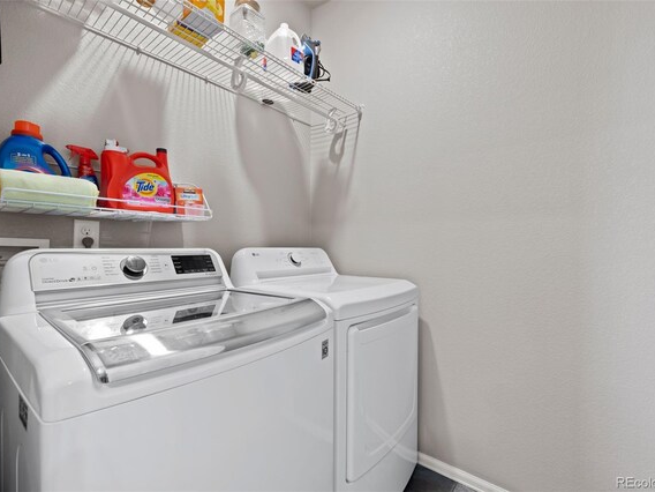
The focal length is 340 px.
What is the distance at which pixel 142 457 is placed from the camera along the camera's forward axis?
615mm

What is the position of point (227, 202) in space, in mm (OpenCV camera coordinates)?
(-514, -223, 1718)

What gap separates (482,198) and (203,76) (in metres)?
1.43

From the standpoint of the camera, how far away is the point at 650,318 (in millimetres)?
1216

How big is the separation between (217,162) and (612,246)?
172 centimetres

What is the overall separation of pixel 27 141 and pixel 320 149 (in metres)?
1.48

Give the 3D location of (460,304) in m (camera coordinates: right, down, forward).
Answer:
(0.64, 0.28, 1.63)

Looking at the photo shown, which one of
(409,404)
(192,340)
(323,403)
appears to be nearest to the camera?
(192,340)

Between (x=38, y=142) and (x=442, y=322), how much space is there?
1759 millimetres

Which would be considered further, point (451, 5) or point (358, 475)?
point (451, 5)

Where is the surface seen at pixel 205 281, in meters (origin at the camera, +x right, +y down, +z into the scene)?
(-0.49, 0.14, 1.34)

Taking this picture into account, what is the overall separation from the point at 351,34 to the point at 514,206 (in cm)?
142

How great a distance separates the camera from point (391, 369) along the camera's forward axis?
137 cm

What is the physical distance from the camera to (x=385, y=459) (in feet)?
4.42

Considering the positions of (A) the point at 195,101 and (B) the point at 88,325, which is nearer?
(B) the point at 88,325

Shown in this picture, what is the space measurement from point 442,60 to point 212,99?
1.16 meters

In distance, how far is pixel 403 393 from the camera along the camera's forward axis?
1.46 metres

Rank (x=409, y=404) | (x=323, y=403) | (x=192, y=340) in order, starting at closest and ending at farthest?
(x=192, y=340)
(x=323, y=403)
(x=409, y=404)

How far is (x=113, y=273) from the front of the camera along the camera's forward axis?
1089 millimetres

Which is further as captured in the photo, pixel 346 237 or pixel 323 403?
pixel 346 237

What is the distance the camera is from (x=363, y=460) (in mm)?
1208

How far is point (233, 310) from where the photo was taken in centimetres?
102

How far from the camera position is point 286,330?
91 cm
